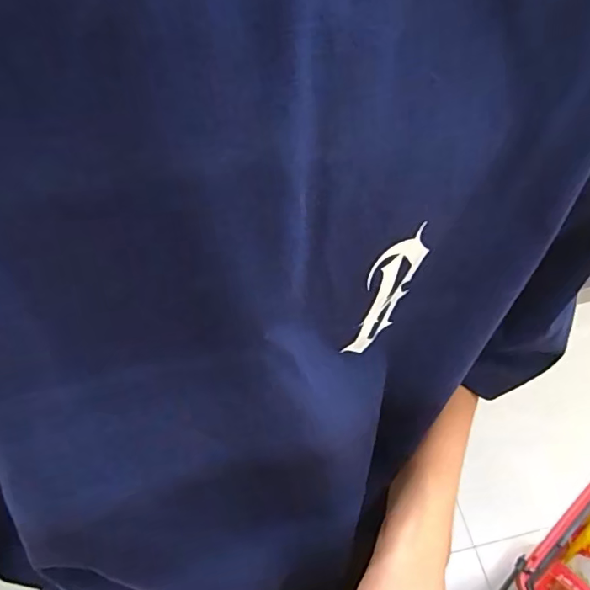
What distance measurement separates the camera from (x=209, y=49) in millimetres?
139

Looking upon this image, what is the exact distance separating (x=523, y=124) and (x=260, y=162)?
0.105 m

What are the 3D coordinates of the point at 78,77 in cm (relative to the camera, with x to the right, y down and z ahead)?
(-5.0, -4.9, 13.7)

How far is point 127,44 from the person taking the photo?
0.135 m

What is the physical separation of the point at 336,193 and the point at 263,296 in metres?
0.041

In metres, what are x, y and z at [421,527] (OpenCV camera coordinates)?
(0.065, 0.119, 0.252)

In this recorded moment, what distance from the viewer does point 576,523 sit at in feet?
3.186

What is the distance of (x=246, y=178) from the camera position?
155mm

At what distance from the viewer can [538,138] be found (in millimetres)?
201

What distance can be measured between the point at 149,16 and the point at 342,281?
10.1 cm

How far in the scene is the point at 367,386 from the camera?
10.11 inches

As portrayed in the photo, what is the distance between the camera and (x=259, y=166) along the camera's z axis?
15.5 centimetres

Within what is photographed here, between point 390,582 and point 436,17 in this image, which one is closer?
point 436,17

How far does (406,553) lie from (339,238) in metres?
0.161

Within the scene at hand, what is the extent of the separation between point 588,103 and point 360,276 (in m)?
0.100

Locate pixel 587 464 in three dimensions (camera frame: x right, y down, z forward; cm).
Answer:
(77.0, 44.4, 128.6)

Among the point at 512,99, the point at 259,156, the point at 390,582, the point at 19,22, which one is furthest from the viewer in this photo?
the point at 390,582

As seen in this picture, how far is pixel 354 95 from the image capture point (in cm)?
16.4

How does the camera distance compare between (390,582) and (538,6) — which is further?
(390,582)

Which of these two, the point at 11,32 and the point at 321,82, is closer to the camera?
the point at 11,32

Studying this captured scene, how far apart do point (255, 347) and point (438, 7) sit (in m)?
0.115

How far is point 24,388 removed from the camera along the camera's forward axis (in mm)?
168

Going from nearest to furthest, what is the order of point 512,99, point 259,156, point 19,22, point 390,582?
1. point 19,22
2. point 259,156
3. point 512,99
4. point 390,582
